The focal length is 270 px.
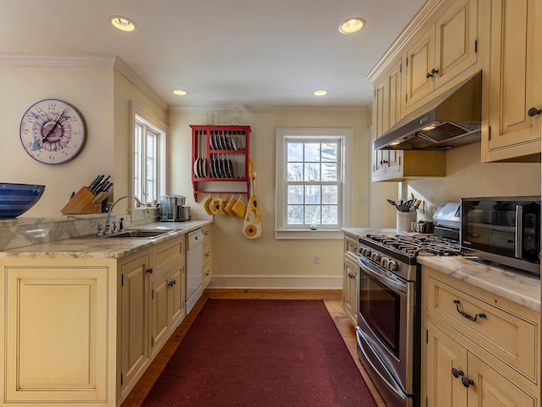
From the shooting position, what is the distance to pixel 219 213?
3593mm

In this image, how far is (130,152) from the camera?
2.71 m

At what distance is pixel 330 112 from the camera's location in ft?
12.0

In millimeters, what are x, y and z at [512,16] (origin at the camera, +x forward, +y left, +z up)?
(1194, -1041, 805)

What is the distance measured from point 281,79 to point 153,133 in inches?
70.1

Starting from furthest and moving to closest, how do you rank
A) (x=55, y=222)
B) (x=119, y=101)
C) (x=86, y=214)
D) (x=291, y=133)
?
(x=291, y=133) > (x=119, y=101) > (x=86, y=214) > (x=55, y=222)

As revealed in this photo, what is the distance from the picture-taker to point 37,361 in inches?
56.2

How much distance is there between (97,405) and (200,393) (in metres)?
0.56

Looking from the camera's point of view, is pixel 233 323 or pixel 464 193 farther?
pixel 233 323

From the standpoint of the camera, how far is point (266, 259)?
3673mm

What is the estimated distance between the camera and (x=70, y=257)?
4.64 feet

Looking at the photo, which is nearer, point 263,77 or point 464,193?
point 464,193

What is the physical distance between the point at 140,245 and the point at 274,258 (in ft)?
7.40

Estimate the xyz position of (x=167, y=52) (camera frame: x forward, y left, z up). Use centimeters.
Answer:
(231, 88, 128)

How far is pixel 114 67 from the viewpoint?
7.88 ft

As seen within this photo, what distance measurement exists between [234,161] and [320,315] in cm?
212

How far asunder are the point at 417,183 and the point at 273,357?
2.01 metres

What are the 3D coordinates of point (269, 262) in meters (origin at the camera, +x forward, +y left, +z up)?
(3.67, 0.03, -0.79)

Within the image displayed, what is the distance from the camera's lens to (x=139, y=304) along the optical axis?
5.50 feet

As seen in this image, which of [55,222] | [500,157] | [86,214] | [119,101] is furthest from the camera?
[119,101]

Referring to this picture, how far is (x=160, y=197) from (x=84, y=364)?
2.13m

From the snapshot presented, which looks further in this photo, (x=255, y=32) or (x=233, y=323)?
(x=233, y=323)

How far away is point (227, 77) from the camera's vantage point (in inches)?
110
